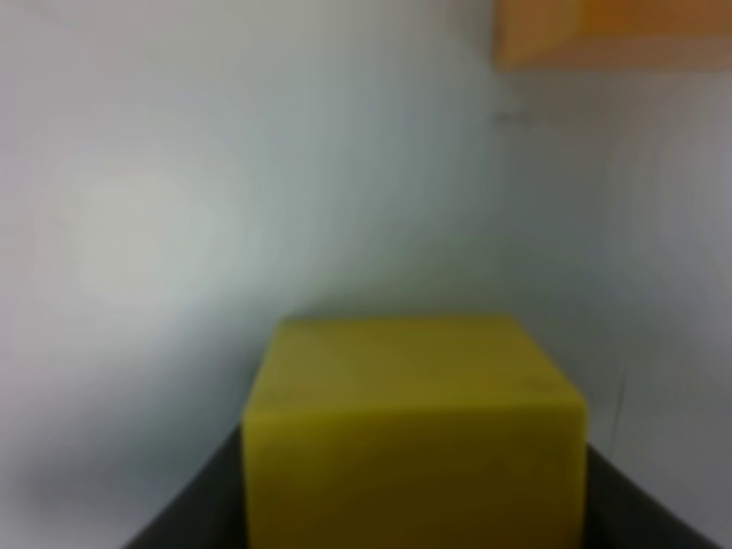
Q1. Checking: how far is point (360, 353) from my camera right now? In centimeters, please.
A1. 12.2 centimeters

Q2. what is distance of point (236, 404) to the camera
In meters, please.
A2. 0.143 meters

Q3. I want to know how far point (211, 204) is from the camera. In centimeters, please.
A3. 13.4 centimeters

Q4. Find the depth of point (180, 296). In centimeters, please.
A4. 13.7 centimeters

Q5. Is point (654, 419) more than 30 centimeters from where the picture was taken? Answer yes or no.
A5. No

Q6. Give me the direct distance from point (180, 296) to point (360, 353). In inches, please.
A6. 1.6 inches

